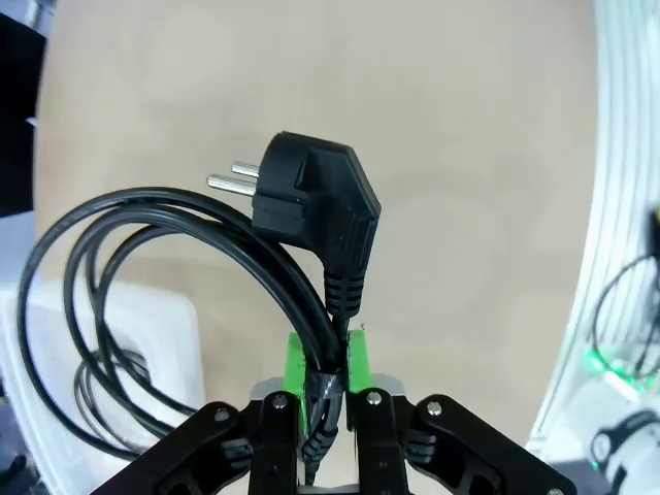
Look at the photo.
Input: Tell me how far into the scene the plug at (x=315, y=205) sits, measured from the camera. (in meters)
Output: It's 0.112 meters away.
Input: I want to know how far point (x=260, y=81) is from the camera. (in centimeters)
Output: The camera is 29.6 centimeters from point (x=260, y=81).
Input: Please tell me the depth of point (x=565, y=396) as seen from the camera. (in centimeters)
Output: Roughly 49.3 centimeters.
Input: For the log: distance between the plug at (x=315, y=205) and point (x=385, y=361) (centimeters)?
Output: Just about 26.8 centimeters.
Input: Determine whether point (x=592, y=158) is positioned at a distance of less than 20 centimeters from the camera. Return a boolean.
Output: False
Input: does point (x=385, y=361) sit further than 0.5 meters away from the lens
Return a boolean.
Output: False
